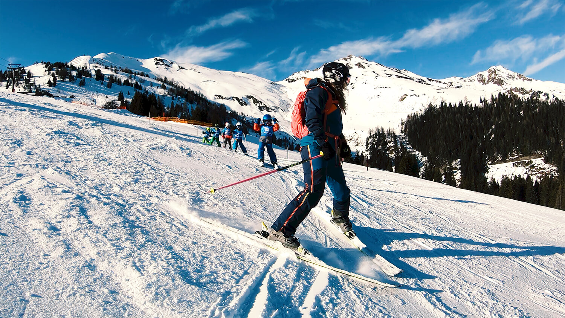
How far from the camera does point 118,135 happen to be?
937cm

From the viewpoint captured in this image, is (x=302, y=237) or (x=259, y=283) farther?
(x=302, y=237)

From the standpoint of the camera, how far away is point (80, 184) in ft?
13.2

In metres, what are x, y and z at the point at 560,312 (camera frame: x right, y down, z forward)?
(2.65, 1.46, 2.68)

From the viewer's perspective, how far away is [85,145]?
22.4 feet

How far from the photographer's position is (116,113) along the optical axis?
25656 mm

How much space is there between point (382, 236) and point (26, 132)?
331 inches

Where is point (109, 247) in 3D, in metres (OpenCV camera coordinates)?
(-1.57, 0.80, 2.56)

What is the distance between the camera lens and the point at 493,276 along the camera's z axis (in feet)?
10.6

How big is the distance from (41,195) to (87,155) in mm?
2800

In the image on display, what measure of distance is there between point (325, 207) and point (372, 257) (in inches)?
75.5

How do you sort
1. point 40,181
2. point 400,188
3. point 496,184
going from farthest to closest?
point 496,184 → point 400,188 → point 40,181

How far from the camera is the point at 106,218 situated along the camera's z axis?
3.12m

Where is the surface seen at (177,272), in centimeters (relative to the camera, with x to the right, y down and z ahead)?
(-88, 95, 236)

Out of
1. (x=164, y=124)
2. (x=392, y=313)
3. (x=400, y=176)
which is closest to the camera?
(x=392, y=313)

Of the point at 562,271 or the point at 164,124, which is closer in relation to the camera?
the point at 562,271

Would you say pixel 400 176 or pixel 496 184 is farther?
pixel 496 184

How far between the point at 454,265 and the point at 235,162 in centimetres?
720

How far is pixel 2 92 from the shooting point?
19.0 metres

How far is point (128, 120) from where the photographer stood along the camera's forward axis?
19.1 metres

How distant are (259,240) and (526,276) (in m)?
3.19

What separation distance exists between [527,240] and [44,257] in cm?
667

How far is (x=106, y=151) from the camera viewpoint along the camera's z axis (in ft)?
21.6
